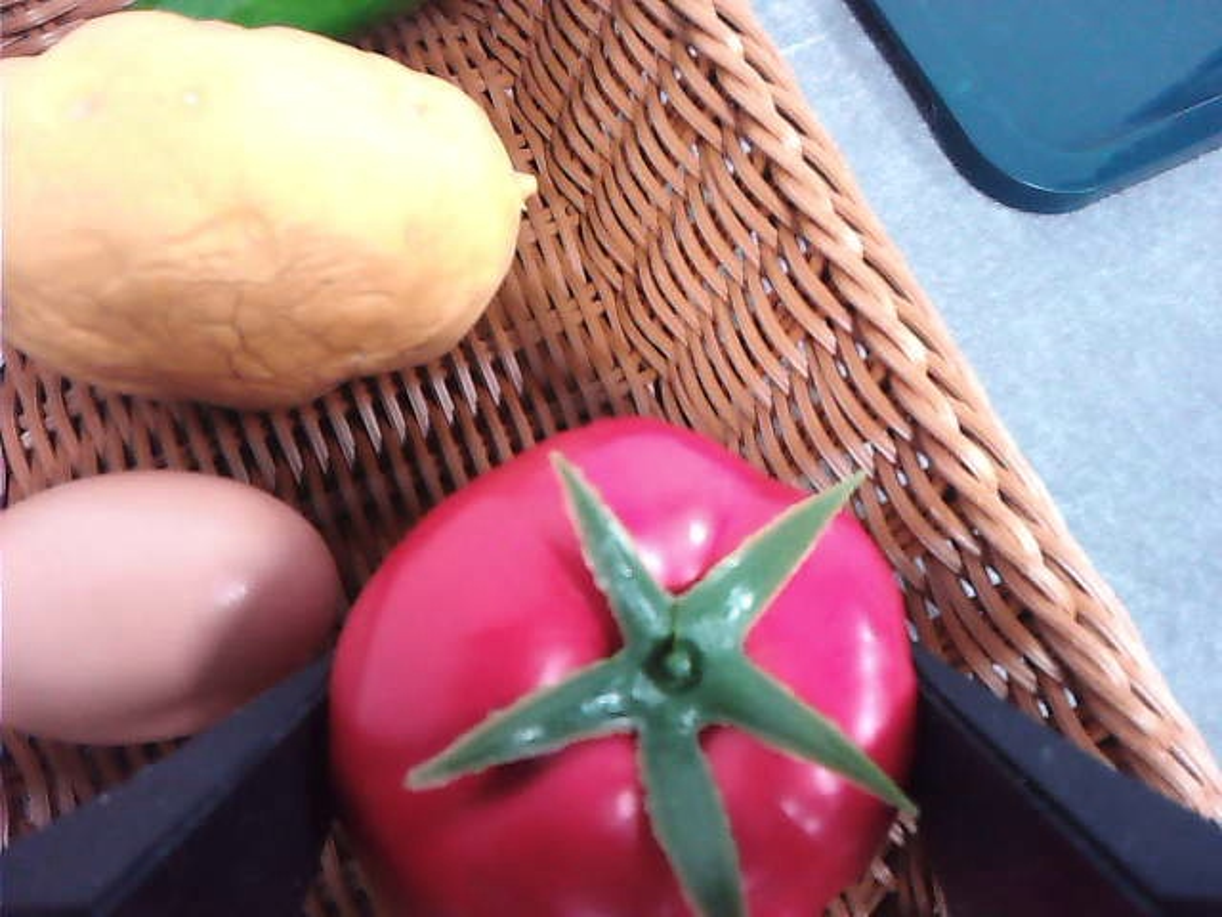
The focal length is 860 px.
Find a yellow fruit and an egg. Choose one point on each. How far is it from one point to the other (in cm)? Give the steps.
Yellow fruit: pixel (231, 201), depth ~ 13.3 cm
Egg: pixel (134, 602), depth ~ 13.4 cm
Difference in the image plane ~ 6.3 cm
Depth difference = 13.4 - 13.3 = 0.1 cm
Straight-line distance = sqrt(difference in the image plane**2 + depth difference**2) = sqrt(6.3**2 + 0.1**2) = 6.3 cm
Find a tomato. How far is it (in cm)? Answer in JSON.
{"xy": [631, 690], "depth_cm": 10.1}
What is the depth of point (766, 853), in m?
0.100
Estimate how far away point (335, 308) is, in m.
0.142
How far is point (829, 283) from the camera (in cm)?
14.6
